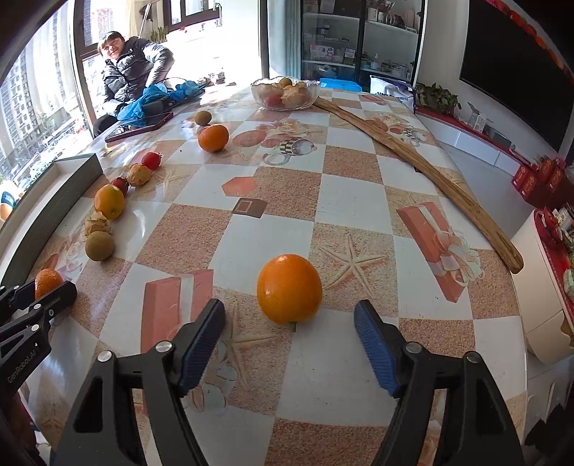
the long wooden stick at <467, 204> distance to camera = 16 centimetres
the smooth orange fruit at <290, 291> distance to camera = 10 centimetres
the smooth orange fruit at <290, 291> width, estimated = 3 centimetres
